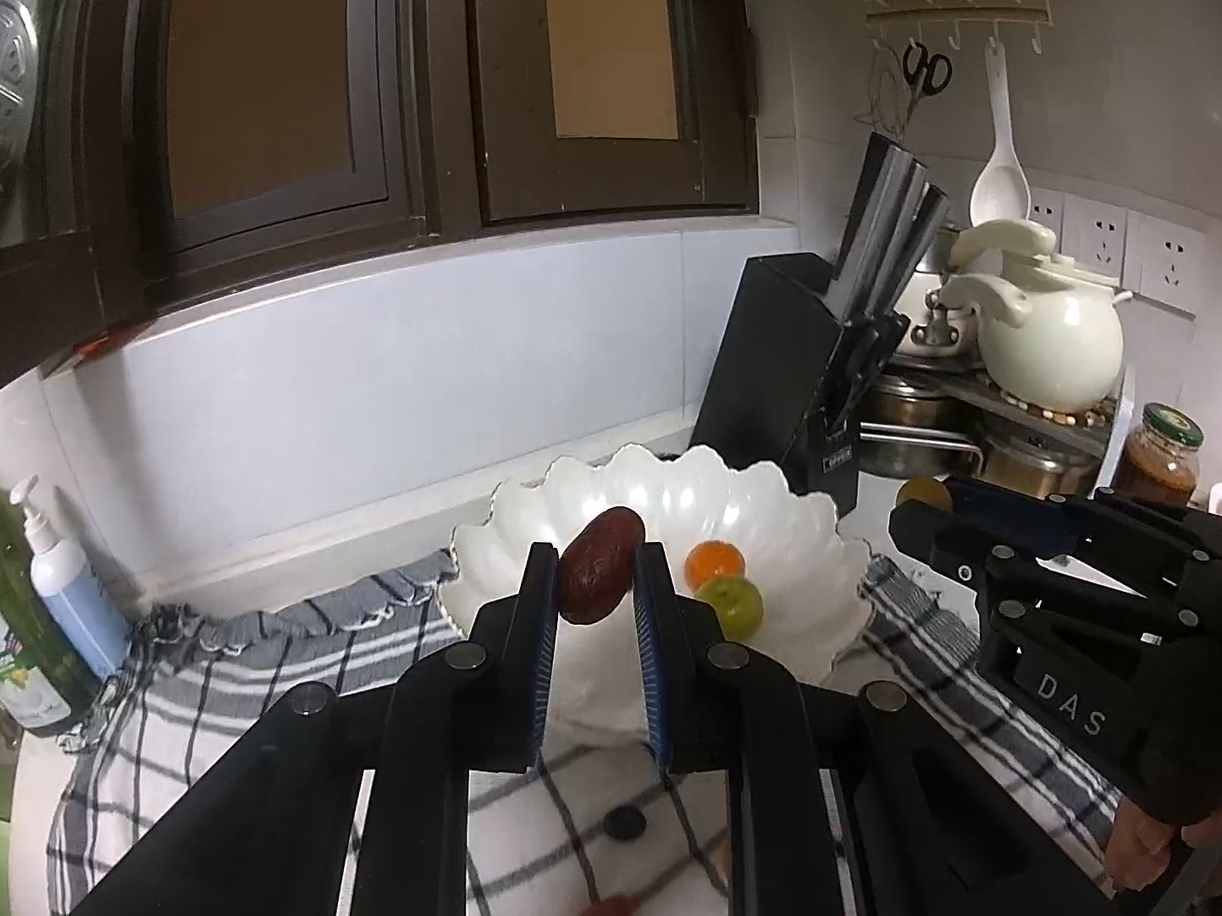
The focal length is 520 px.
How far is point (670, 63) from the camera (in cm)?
49.7
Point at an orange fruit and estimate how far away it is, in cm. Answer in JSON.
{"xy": [714, 563], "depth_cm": 35.7}
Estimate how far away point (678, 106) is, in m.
0.519
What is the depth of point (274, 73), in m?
0.354
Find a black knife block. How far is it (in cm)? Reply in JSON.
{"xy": [805, 375], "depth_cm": 37.4}
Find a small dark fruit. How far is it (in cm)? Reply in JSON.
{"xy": [625, 824], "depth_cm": 21.0}
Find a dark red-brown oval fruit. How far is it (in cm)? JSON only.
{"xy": [599, 565], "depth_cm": 11.9}
